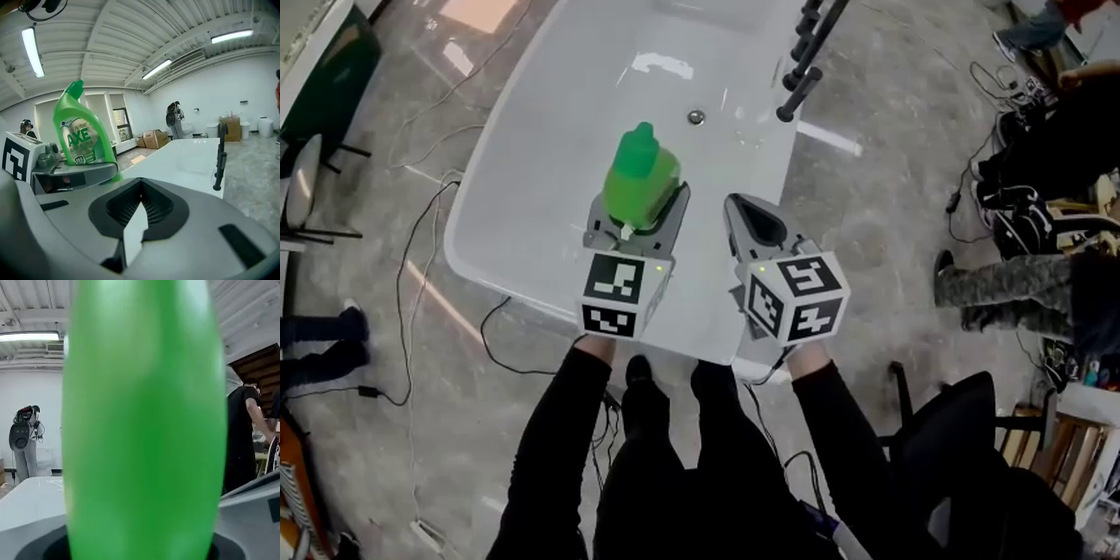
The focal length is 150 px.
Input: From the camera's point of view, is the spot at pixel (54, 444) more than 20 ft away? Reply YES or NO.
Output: NO
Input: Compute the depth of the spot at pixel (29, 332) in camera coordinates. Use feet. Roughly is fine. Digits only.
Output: 6
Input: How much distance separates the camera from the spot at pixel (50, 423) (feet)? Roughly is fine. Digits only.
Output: 10
